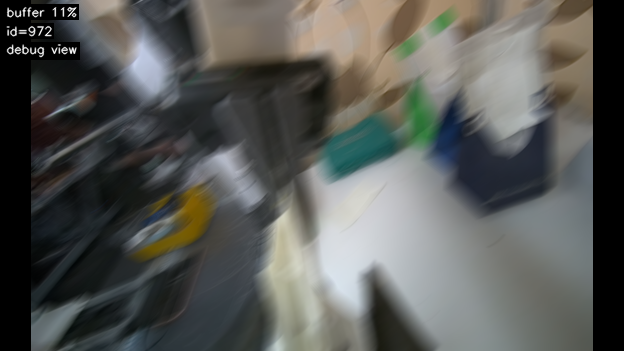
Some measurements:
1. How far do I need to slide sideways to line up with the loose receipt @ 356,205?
Right by 10.3 centimeters
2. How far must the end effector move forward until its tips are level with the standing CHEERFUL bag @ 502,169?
~25.4 centimeters
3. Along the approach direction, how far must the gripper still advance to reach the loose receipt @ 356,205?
~36.9 centimeters
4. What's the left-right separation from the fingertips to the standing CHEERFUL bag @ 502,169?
Right by 32.7 centimeters
